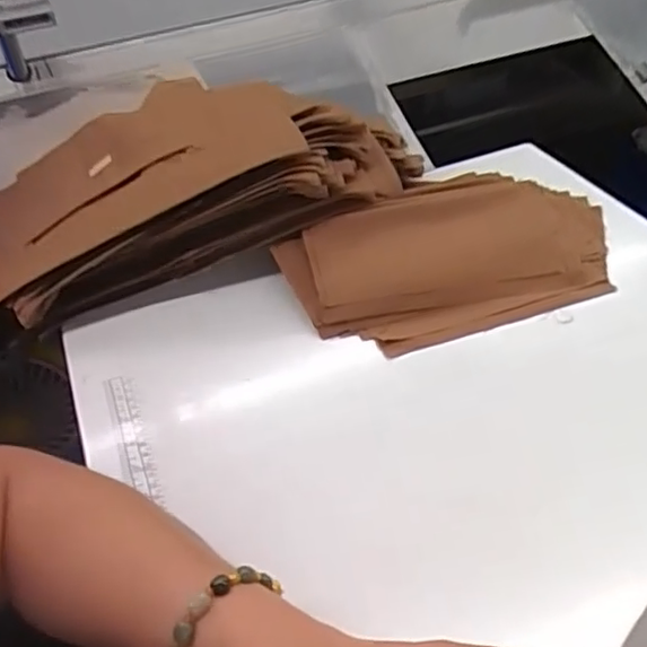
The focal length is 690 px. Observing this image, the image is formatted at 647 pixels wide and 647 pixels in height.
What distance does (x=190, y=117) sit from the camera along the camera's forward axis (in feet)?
2.063

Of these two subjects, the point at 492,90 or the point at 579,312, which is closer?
the point at 579,312

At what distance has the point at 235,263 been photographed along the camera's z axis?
61.0 cm

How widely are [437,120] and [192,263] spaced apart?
1382 mm

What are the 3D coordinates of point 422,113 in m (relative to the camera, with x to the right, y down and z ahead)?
(0.253, -0.537, 1.809)

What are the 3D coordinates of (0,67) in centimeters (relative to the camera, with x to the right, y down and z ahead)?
(-41.0, -32.5, 86.8)

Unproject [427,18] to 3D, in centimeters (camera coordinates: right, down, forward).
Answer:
(14.9, -44.1, 102.8)

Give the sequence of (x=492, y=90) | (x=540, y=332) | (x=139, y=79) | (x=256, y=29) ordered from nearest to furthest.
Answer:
(x=540, y=332) < (x=139, y=79) < (x=256, y=29) < (x=492, y=90)

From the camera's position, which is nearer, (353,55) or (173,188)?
(173,188)

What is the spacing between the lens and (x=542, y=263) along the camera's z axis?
59.1 cm

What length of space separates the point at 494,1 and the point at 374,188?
59.6cm

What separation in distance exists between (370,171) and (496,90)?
1245 mm

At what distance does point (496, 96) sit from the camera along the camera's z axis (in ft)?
5.755

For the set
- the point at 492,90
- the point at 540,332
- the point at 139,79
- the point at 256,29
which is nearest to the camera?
the point at 540,332

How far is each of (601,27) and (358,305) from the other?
87.2 cm

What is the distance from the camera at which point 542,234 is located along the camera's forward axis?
608 mm

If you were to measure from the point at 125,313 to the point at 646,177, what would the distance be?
1.166m

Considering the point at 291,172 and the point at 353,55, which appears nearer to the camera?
the point at 291,172

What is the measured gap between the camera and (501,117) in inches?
70.85

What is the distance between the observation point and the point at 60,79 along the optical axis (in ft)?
2.924

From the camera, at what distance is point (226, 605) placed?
33.2cm

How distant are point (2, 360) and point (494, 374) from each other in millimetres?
581

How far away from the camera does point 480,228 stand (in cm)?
60.0
